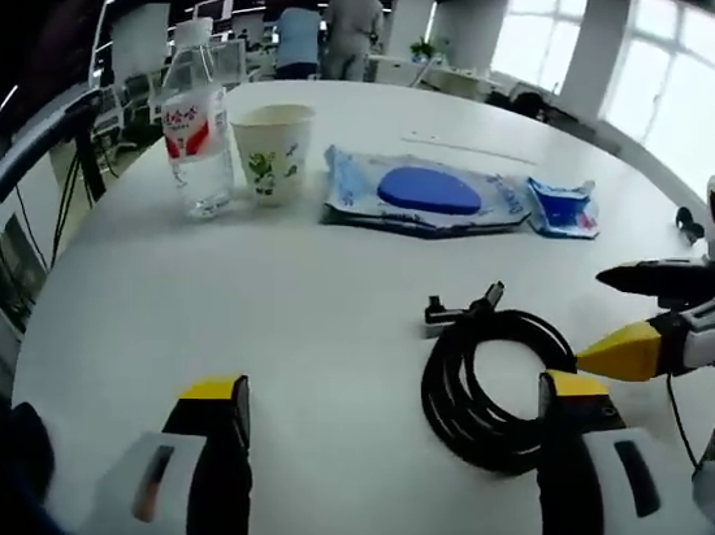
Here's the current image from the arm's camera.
Checking: how far is the surface at (472, 111) from my camera right now?
681 millimetres
camera to the paper cup near (271, 153) distance pls
203 millimetres
How far apart, point to point, are the paper cup near (271, 153) and the white round table near (255, 292)?
111 millimetres
How far into the scene is the white round table near (255, 292), counting from the camera?
178 millimetres
The surface at (389, 240) and the small blue packet near (564, 207): which of them is farther from the lens?
the small blue packet near (564, 207)
From the camera's point of view, is the surface at (609, 161) or the surface at (247, 304) farther away?
the surface at (609, 161)
